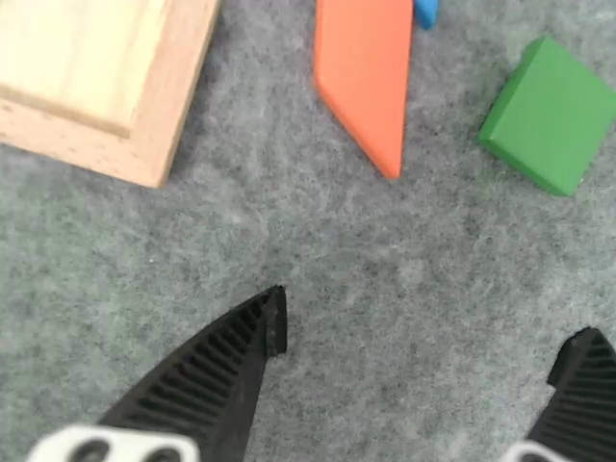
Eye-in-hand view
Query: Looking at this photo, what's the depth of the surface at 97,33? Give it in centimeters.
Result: About 10.8 centimeters.
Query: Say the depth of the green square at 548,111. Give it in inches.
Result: About 5.2 inches.
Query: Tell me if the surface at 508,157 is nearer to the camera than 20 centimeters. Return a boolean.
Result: True
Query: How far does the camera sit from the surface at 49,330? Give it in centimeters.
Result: About 11.5 centimeters.
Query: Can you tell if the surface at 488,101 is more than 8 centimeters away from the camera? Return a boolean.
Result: True
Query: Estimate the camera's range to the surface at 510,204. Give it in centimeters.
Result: About 14.4 centimeters.
